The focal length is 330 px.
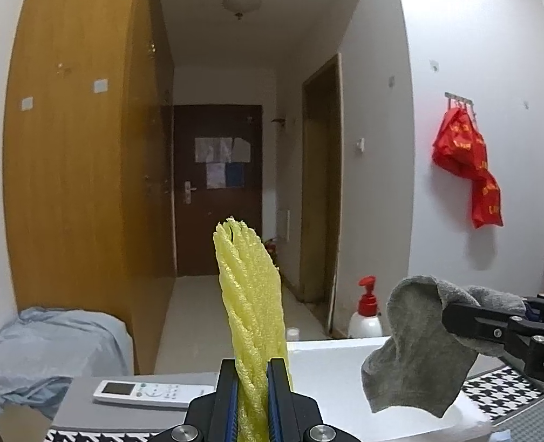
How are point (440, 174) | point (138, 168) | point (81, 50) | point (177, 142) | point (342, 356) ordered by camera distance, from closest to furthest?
point (342, 356) < point (81, 50) < point (440, 174) < point (138, 168) < point (177, 142)

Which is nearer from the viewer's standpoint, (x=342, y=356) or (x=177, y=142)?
(x=342, y=356)

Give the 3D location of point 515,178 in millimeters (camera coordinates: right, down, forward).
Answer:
(1431, -323, 1575)

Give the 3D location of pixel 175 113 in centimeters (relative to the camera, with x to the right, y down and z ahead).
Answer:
(-110.0, -130.2, 365.9)

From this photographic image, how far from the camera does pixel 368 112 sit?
5.911 ft

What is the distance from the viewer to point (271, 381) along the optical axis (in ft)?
0.317

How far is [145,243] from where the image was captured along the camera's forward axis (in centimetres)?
185.9

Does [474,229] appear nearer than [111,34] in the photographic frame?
No

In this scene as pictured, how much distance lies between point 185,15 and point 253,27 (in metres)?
0.637

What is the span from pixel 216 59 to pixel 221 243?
3937 millimetres

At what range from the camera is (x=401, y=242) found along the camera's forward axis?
1525 millimetres

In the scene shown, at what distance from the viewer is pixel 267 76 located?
383.7cm

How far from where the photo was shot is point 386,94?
160.9 cm

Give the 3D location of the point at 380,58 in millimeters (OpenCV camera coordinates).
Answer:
(598, -927, 1628)

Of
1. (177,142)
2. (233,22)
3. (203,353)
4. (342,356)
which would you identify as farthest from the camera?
(177,142)

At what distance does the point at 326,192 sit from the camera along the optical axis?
2.906 metres

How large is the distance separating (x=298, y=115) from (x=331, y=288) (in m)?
1.652

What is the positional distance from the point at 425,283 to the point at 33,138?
1.526 metres

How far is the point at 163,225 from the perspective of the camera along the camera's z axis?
9.144ft

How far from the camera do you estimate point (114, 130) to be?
122.8 cm

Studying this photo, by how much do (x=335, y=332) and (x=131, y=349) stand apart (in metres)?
1.478

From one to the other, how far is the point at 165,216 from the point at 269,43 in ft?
6.697

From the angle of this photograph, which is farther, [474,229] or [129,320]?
[474,229]
